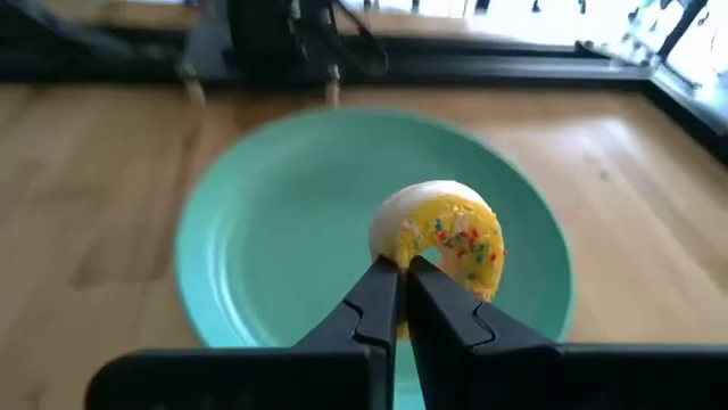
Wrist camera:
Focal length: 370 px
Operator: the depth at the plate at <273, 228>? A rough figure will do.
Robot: 206 mm.
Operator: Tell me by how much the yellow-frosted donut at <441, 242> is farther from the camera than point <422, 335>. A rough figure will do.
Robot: 21 mm.
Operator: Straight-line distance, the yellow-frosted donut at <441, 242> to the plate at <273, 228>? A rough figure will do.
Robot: 126 mm.
